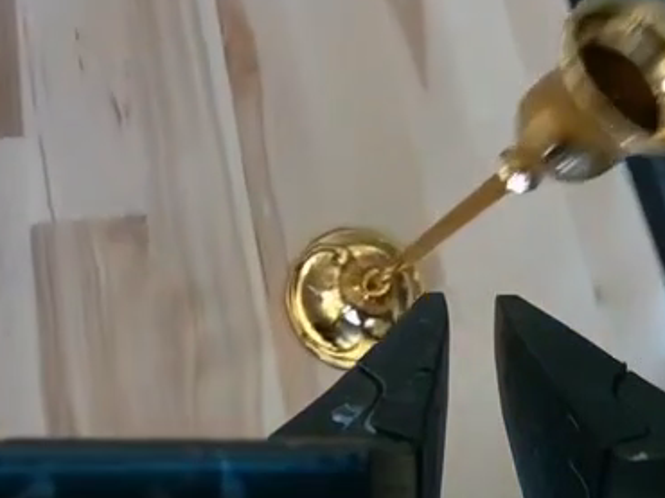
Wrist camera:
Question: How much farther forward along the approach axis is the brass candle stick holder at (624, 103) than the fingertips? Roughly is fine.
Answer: about 14 millimetres

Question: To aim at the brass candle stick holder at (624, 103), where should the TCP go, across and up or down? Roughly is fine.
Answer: 29 millimetres right, 40 millimetres up

